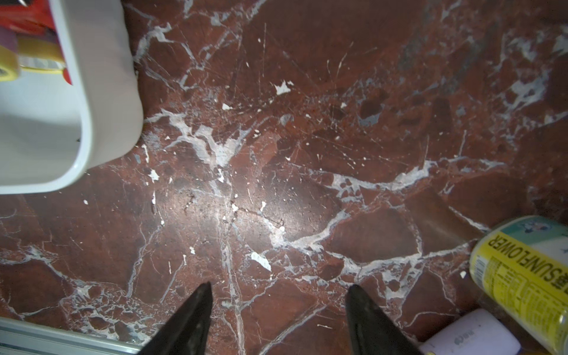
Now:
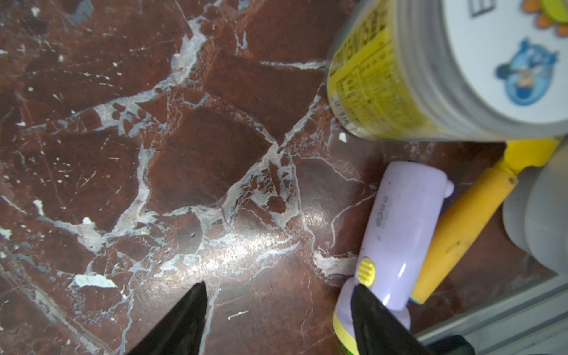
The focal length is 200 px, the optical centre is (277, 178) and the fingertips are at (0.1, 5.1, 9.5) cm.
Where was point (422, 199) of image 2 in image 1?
[498, 352]
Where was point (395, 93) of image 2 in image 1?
[546, 321]
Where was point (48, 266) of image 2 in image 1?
[243, 238]
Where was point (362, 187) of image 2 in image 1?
[451, 307]
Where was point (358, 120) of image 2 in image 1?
[492, 288]
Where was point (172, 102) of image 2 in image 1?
[380, 197]
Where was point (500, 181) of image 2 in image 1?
out of view
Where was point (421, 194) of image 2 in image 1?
[499, 349]
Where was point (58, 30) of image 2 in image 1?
[347, 122]
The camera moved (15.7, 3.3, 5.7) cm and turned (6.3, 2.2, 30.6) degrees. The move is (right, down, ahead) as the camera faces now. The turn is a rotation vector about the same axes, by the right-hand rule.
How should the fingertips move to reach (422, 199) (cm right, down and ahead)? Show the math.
Match in image 1: (498, 352)
Lens distortion: small
Corrected for the turn = (498, 352) rotated by (-6.3, -2.2, -30.6) degrees = (559, 239)
Shift in x = 559 - 422 = 137 px
Pixels from centre = 559 - 277 = 282 px
Depth = (focal length * move right - pixels from centre * move ahead) / shift = (200 * 15.7 - 282 * 5.7) / 137 = (3140 - 1607.4) / 137 = 1532.6 / 137 = 11.2 cm
Right of the camera = (x - centre x) * depth / focal length = (422 - 277) * 11.2 / 200 = 8.1 cm
Down from the camera = (y - centre y) * depth / focal length = (199 - 178) * 11.2 / 200 = 1.2 cm
From the fingertips = (right, down, depth) - fingertips = (8.1, 1.2, 11.2) - (0.1, 5.1, 9.5) = (8.0, -3.9, 1.7) cm
Would closing now pinch that exact spot? no
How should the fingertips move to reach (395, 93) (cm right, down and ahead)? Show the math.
Match in image 1: (546, 321)
Lens distortion: small
Corrected for the turn = (546, 321) rotated by (-6.3, -2.2, -30.6) degrees = (576, 187)
Shift in x = 576 - 395 = 181 px
Pixels from centre = 576 - 277 = 299 px
Depth = (focal length * move right - pixels from centre * move ahead) / shift = (200 * 15.7 - 299 * 5.7) / 181 = (3140 - 1704.3) / 181 = 1435.7 / 181 = 7.9 cm
Right of the camera: about 4.7 cm
Down from the camera: about -3.1 cm
From the fingertips = (right, down, depth) - fingertips = (4.7, -3.1, 7.9) - (0.1, 5.1, 9.5) = (4.6, -8.2, -1.6) cm
Would closing now pinch that exact spot? no
